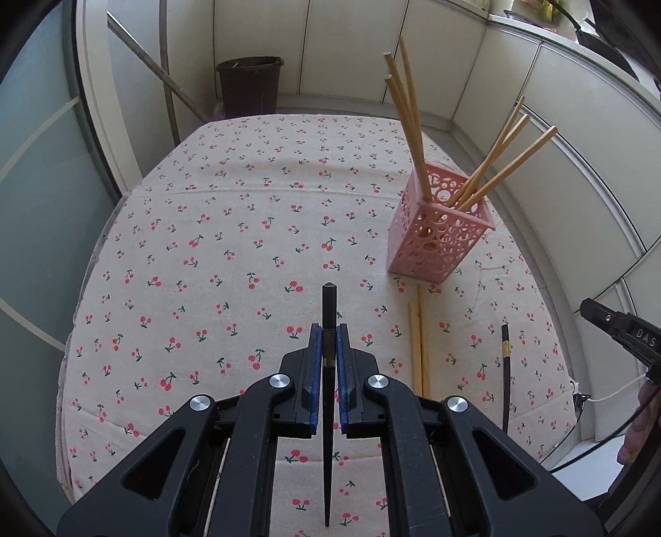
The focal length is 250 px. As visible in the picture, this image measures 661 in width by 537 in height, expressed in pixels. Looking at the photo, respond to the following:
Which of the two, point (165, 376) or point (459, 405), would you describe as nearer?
point (459, 405)

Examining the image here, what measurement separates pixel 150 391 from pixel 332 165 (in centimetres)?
36.5

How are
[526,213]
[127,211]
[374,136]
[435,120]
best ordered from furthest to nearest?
[435,120]
[526,213]
[374,136]
[127,211]

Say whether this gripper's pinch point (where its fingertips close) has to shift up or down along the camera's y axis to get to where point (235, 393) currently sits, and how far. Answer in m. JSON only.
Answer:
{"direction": "down", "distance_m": 0.068}

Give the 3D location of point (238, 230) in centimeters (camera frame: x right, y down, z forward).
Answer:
(-10.6, -4.6, 27.8)

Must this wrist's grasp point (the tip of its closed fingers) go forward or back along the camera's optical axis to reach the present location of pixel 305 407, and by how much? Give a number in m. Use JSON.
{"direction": "back", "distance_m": 0.064}

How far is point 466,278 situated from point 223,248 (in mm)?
288

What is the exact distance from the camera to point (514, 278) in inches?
11.67

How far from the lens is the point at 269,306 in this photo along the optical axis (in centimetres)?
23.4

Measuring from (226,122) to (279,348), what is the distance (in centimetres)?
45.8

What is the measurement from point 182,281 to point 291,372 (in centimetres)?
20.7

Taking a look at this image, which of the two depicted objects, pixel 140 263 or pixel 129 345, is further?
pixel 140 263

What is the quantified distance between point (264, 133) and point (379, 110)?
961mm

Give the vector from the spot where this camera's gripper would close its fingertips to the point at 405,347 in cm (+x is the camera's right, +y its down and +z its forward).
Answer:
(7.2, 3.9, 9.8)

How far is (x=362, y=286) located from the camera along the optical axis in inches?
10.19

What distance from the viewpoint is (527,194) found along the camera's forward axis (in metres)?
0.701

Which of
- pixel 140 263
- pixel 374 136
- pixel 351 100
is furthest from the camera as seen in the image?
pixel 351 100

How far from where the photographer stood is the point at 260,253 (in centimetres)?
26.5

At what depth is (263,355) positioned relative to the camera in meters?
0.208

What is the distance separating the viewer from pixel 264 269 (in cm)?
25.5

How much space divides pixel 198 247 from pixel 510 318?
38.4 cm

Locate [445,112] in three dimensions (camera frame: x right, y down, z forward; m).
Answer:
(0.616, -0.839, 1.074)

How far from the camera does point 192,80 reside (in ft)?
2.110

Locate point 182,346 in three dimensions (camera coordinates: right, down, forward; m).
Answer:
(-0.136, 0.070, 0.198)

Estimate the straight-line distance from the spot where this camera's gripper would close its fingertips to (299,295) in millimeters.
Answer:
118

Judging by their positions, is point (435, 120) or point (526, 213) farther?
point (435, 120)

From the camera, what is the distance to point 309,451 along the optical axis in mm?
167
